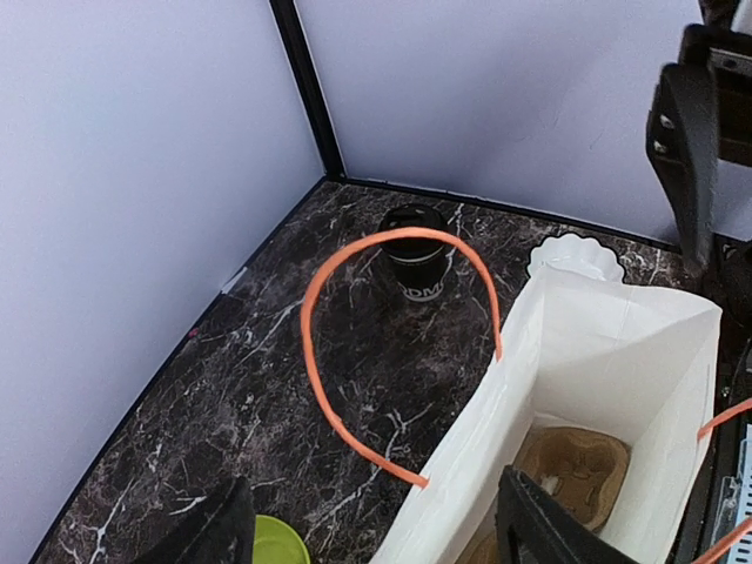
If a perception system reported the black round plastic lid's side relative to the gripper in the camera view without error, which side would it report, right or left?
A) left B) right
B)
From the wrist camera's view, which side of the black round plastic lid faces toward the gripper: right or left?
A) right B) left
B)
